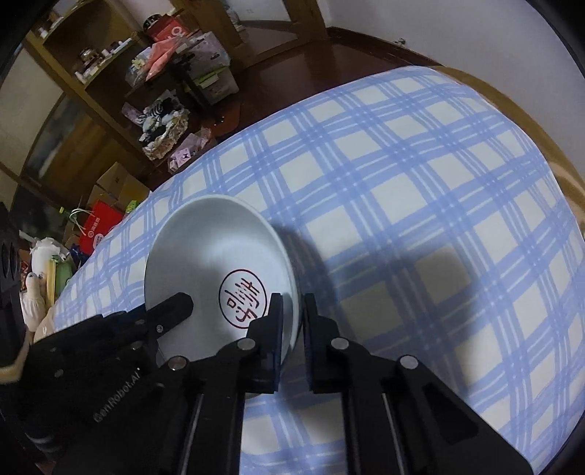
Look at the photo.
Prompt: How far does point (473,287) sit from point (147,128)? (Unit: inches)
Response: My estimate is 48.6 inches.

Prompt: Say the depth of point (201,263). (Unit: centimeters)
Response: Its depth is about 15.2 centimeters.

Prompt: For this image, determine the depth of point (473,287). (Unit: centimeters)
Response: 10.0 centimeters from the camera.

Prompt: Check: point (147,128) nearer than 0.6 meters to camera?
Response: no

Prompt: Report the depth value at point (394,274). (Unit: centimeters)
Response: 12.2 centimeters or so.

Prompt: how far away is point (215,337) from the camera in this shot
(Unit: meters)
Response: That's 0.147 meters.

